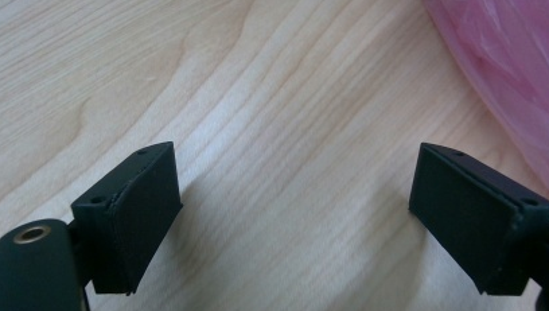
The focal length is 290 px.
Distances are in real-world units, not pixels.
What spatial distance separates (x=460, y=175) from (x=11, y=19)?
201mm

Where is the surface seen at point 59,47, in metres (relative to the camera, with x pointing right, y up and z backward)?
(-0.099, 0.050, -0.133)

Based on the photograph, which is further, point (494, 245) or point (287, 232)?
point (287, 232)

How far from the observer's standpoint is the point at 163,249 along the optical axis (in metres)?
0.095

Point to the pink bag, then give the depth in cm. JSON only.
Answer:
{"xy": [503, 55], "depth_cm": 11.8}

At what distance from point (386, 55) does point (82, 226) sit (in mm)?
131

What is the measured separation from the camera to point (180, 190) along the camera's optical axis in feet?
0.342

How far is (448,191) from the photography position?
0.250ft

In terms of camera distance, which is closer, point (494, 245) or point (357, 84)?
point (494, 245)

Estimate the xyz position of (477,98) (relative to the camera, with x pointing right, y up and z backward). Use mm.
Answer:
(85, 24, -123)

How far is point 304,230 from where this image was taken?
99mm

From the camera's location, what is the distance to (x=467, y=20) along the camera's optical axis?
0.427 ft

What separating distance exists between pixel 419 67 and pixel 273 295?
4.40 inches

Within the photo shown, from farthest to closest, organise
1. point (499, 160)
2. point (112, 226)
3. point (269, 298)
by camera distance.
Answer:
point (499, 160) > point (269, 298) > point (112, 226)

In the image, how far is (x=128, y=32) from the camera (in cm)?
13.7

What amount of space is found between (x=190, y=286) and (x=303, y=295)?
0.116ft

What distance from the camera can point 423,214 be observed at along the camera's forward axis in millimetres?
92

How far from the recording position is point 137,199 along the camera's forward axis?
6.9 centimetres
